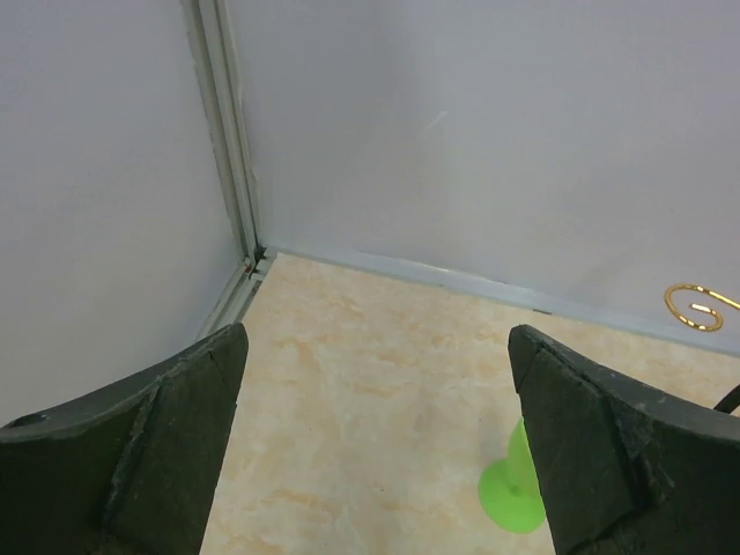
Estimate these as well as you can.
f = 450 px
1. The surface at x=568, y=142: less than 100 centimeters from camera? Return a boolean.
true
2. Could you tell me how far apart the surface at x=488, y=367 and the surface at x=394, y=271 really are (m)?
0.202 meters
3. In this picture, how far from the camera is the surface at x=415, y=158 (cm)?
56.3 centimeters
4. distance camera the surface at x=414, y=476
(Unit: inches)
19.4 inches
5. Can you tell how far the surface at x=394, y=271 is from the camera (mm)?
692 millimeters
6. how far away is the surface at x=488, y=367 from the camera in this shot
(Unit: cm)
59.0 centimeters
